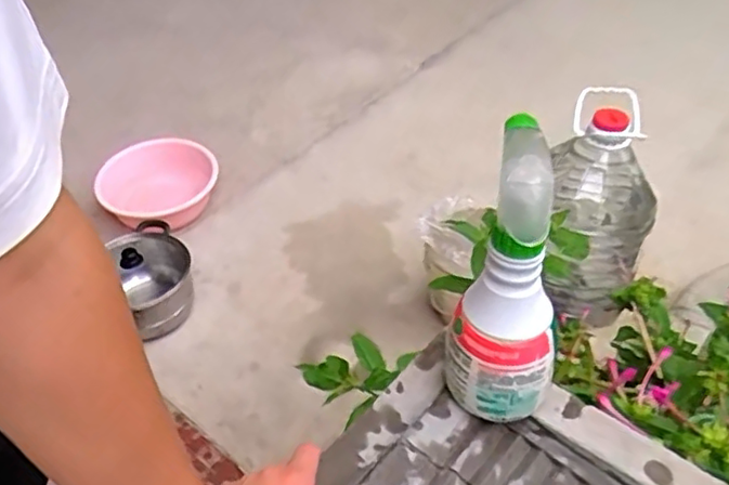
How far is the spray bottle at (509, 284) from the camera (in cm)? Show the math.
Opposite edges: (509, 119), (509, 422)
Real size ≈ 20.7 cm
Size in pixels = 422 - 119 = 303 px
Focal length ≈ 690 px
Distance from the camera = focal length · real size / size in pixels = 690 · 20.7 / 303 = 47.1 cm
